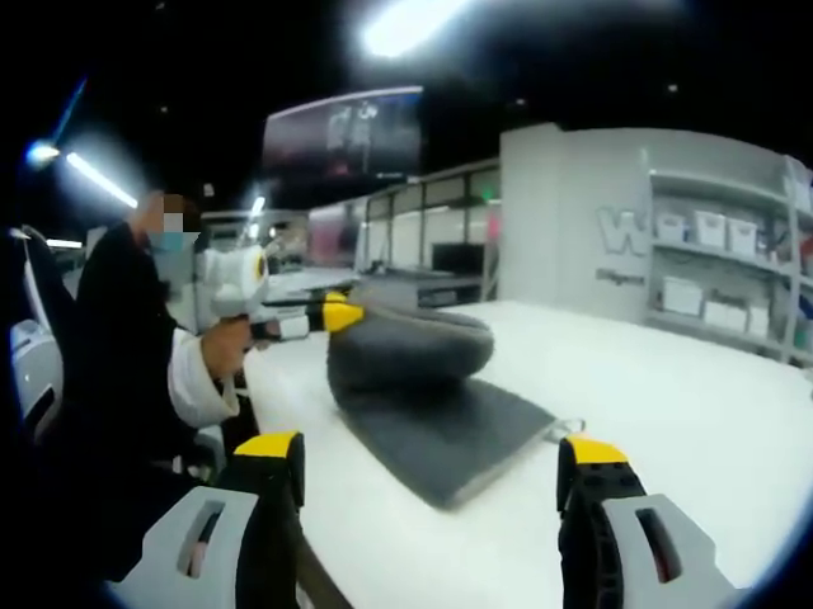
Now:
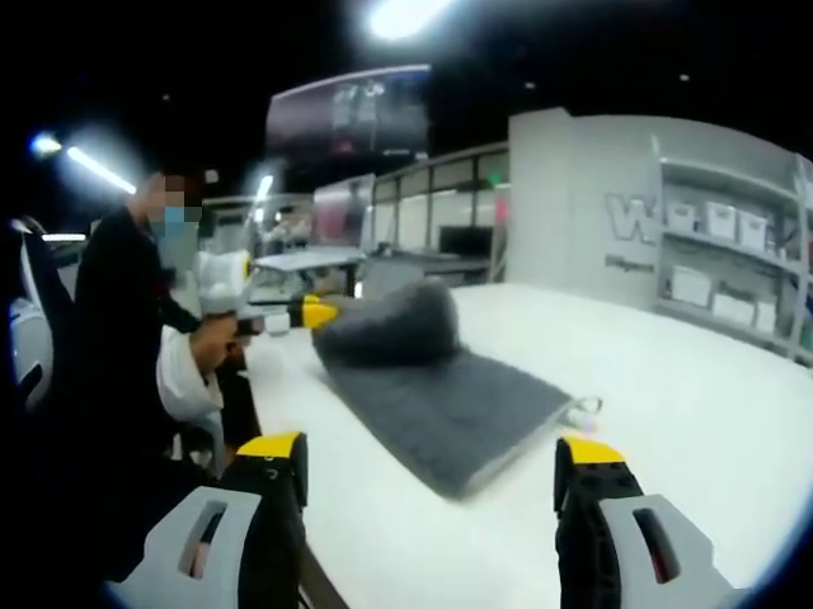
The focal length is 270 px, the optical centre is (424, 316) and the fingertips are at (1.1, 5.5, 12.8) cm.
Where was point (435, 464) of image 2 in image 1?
[425, 478]
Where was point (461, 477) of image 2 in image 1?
[449, 491]
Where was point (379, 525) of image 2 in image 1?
[376, 534]
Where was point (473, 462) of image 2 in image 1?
[460, 477]
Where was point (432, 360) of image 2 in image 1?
[428, 379]
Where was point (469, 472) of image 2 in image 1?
[456, 486]
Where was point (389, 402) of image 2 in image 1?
[387, 419]
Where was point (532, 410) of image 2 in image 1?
[517, 430]
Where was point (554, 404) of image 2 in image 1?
[538, 424]
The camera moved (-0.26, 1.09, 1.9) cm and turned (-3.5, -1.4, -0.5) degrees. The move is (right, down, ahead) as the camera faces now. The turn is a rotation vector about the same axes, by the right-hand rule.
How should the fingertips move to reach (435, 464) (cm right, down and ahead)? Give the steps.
In image 1: (425, 478)
Lens distortion: too large to triangulate
Depth ≈ 18.4 cm
Right of the camera ≈ 0.8 cm
Down from the camera ≈ 11.4 cm
From the fingertips = (right, down, depth) - fingertips = (0.8, 11.4, 18.4) - (1.1, 5.5, 12.8) = (-0.3, 5.9, 5.6) cm
Would closing now pinch that exact spot? no
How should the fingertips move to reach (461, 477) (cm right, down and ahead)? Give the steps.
In image 1: (449, 491)
Lens distortion: too large to triangulate
Depth ≈ 16.7 cm
Right of the camera ≈ 2.7 cm
Down from the camera ≈ 11.6 cm
From the fingertips = (right, down, depth) - fingertips = (2.7, 11.6, 16.7) - (1.1, 5.5, 12.8) = (1.6, 6.1, 3.9) cm
Would closing now pinch that exact spot? no
